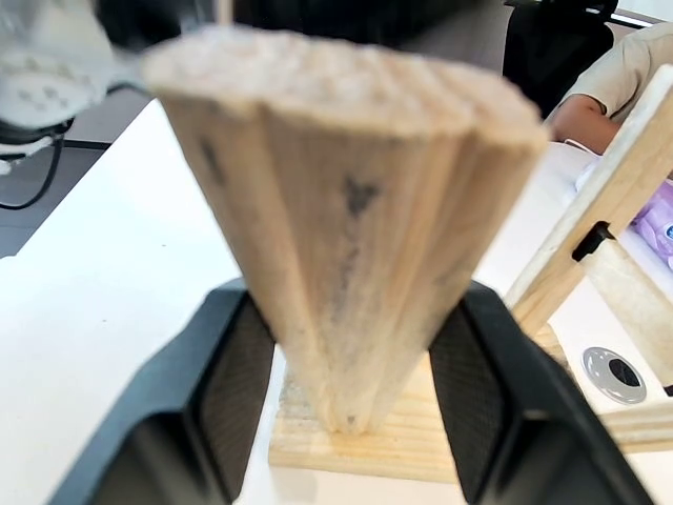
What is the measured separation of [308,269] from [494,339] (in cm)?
3.8

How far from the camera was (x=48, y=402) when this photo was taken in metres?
0.208

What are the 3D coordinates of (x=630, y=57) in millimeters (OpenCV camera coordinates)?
(670, -487, 718)

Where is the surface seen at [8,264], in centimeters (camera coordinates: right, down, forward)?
(-29.2, -0.3, 27.8)

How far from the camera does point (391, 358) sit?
87 millimetres

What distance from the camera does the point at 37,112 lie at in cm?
16.7

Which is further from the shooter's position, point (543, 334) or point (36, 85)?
point (543, 334)

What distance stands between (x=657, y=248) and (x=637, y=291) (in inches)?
14.90

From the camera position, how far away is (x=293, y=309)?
0.230 feet

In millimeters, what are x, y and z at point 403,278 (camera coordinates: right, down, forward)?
(12, 2, 62)

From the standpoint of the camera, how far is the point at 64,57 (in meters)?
0.142

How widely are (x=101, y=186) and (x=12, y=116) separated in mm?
232

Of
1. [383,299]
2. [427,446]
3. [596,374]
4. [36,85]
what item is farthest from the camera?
[596,374]

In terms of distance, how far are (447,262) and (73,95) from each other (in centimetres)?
21.2

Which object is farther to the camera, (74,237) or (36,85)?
(74,237)

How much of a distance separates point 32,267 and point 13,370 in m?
0.104

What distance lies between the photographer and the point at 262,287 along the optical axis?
67mm

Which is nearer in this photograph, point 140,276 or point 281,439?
point 281,439

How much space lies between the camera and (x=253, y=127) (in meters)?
0.048

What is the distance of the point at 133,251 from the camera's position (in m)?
0.305

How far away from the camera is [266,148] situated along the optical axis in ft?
0.164

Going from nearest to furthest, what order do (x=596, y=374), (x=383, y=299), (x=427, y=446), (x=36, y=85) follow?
(x=383, y=299), (x=36, y=85), (x=427, y=446), (x=596, y=374)

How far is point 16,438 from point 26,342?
72 millimetres
